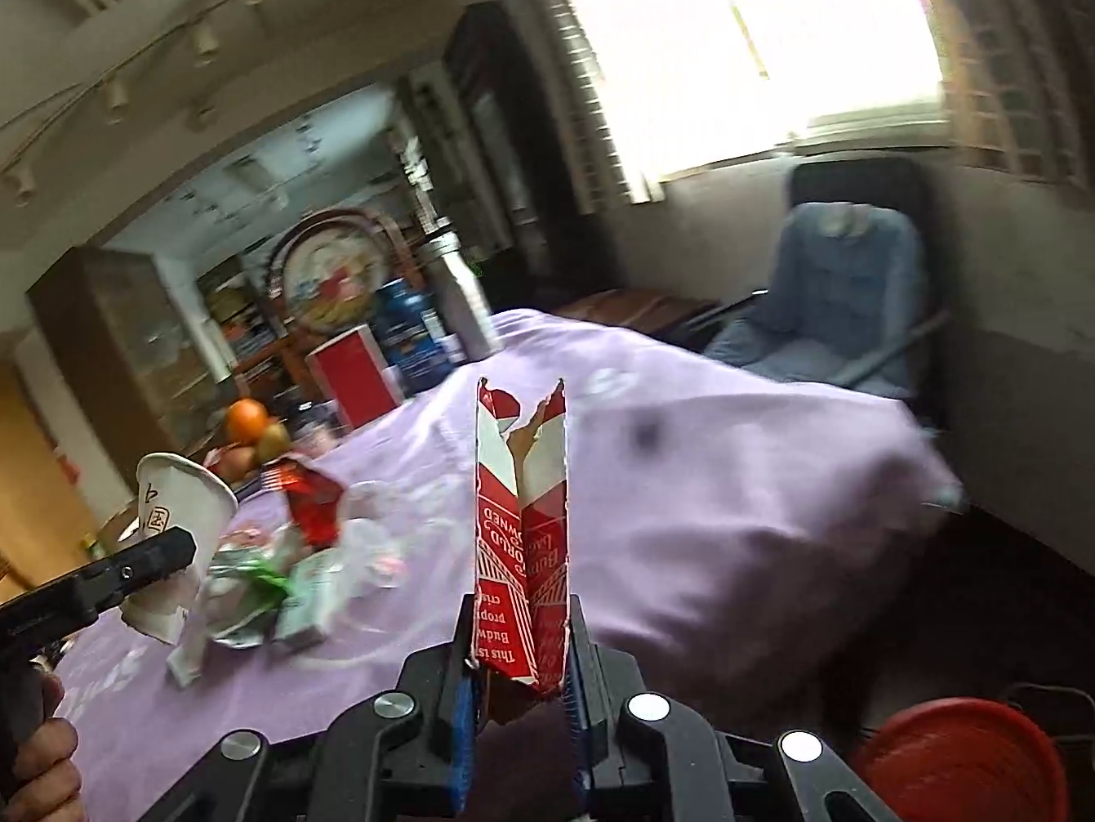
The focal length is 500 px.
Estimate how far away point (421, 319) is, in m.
0.740
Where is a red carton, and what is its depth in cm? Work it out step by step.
Location: (521, 534)
Opposite edges: (476, 538), (567, 540)
Apparent size = √((567 − 476)² + (540 − 538)²) = 91 px
Actual size ≈ 2.0 cm
Distance = focal length × actual size ÷ apparent size = 500 × 2.0 ÷ 91 = 11.0 cm
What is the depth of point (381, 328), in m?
0.739
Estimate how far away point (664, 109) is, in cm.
106.8
